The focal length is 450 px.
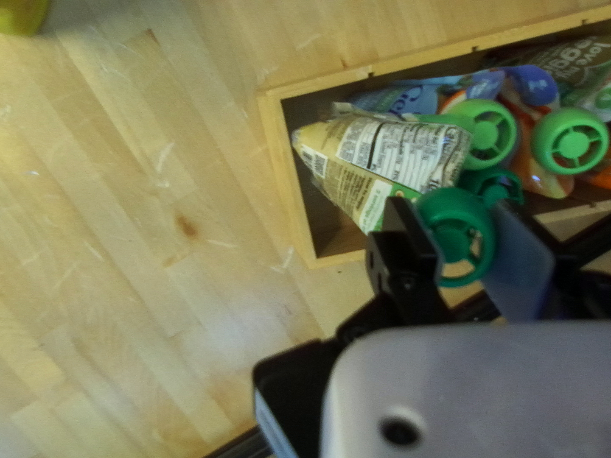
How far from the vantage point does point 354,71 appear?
10.75 inches

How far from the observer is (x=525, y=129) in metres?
0.251

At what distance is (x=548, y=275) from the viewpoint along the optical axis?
0.132m

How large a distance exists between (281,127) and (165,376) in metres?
0.234

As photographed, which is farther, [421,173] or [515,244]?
[421,173]

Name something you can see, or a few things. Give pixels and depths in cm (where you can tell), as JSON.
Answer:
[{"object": "box", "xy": [285, 174], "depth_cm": 29.8}, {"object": "beige-labelled pouch", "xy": [378, 160]}]

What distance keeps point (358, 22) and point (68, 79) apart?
210 millimetres

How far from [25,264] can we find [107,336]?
0.274 feet

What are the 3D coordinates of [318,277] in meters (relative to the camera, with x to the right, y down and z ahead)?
(0.011, 0.042, 0.383)

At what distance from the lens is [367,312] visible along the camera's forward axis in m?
0.122

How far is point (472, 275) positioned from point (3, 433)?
386 mm

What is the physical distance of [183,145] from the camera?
32.3 centimetres

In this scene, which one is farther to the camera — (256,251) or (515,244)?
(256,251)

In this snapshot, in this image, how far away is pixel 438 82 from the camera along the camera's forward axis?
0.899 feet

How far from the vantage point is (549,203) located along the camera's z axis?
1.004 feet

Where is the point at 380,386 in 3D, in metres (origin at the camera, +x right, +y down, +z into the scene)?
(0.013, 0.028, 0.082)

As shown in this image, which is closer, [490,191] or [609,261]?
[490,191]

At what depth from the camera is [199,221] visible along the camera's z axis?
34.2cm
